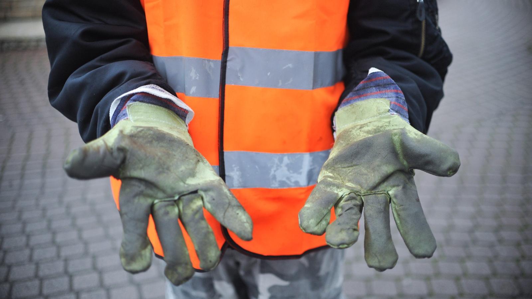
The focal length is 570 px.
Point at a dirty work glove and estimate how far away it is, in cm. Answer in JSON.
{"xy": [162, 190], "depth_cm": 67.3}
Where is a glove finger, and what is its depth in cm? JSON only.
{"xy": [134, 228], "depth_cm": 65.6}
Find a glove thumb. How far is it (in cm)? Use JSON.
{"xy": [94, 160], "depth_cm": 63.0}
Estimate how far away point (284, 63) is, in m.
0.79
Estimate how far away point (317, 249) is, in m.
0.85
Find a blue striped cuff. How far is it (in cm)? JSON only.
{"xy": [379, 91], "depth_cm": 78.9}
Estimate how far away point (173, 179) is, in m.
0.68
